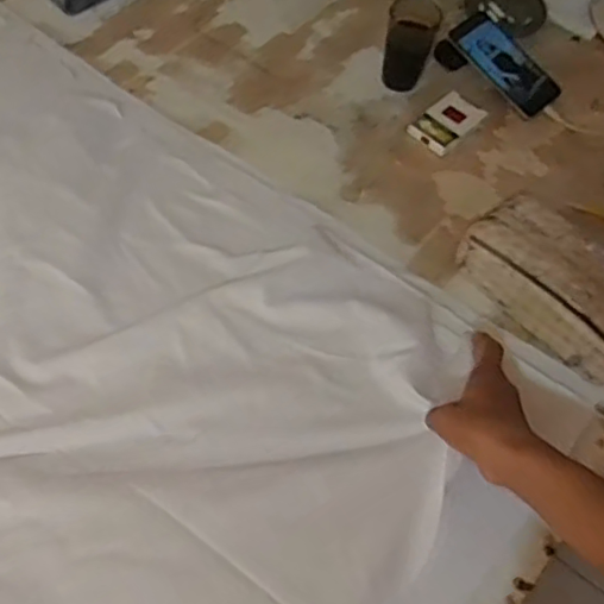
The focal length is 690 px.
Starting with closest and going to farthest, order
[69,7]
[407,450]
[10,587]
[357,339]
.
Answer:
1. [10,587]
2. [407,450]
3. [357,339]
4. [69,7]

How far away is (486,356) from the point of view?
64.1cm

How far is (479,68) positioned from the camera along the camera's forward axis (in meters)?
0.976

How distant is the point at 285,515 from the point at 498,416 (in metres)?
0.207

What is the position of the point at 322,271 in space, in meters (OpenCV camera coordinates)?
(0.022, -0.030, 0.768)

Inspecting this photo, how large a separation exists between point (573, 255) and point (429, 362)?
19.6cm

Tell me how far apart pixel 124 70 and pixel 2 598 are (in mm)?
690

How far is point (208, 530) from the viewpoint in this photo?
583mm

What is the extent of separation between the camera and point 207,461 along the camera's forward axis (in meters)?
0.652

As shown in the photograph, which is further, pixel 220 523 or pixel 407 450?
pixel 407 450

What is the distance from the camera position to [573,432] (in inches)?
28.23

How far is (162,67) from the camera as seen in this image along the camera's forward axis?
0.965 meters

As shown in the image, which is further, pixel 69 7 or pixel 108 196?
pixel 69 7

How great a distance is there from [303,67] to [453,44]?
20.1cm

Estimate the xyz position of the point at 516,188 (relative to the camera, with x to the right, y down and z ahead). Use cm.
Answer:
(26.3, -13.5, 88.2)

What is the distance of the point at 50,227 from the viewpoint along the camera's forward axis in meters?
0.775

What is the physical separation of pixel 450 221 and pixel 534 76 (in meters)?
0.251

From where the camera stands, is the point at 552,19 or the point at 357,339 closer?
the point at 357,339

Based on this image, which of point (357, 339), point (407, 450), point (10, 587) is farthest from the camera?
point (357, 339)

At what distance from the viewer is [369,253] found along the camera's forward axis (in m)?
0.798

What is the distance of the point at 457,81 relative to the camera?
974 millimetres

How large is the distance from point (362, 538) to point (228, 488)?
0.428ft

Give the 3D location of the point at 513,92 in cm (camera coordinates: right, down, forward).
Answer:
(27.9, -27.4, 96.8)
